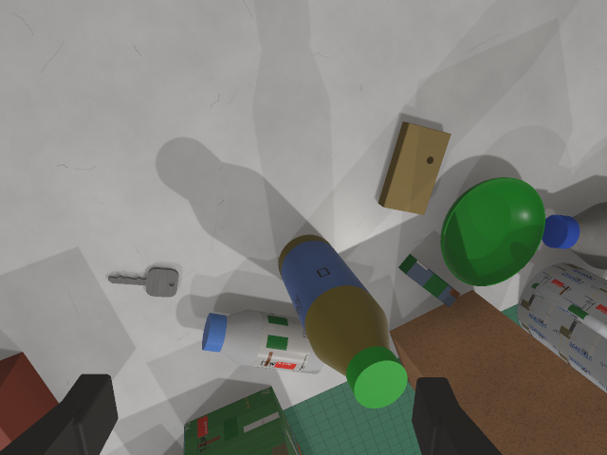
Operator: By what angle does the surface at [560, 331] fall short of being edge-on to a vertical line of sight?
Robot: about 1 deg
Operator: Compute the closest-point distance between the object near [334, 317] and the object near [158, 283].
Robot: about 82 mm
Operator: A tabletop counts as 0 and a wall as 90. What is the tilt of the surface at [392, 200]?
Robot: about 1 deg
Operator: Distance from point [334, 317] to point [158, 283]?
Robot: about 163 mm
